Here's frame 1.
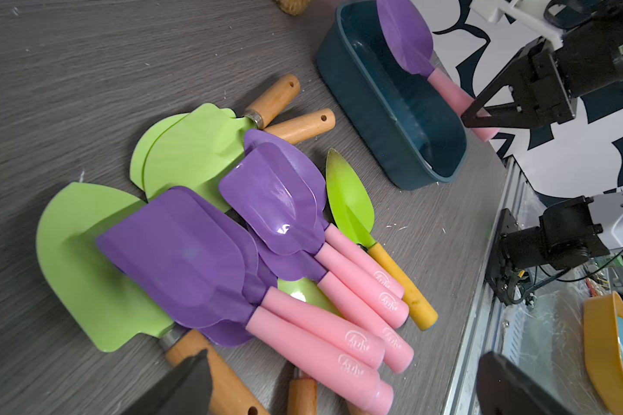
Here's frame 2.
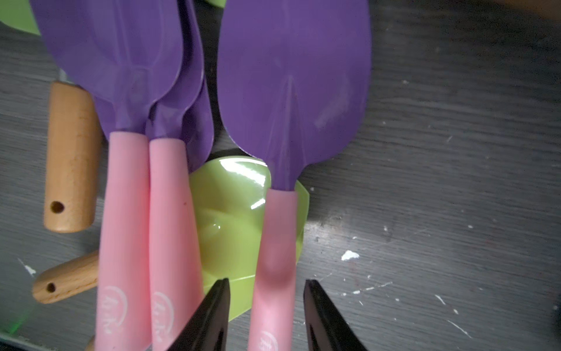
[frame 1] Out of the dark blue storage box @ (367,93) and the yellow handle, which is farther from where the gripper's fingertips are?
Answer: the dark blue storage box
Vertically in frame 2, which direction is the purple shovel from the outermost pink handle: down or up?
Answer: up
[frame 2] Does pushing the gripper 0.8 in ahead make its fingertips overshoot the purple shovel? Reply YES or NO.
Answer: NO
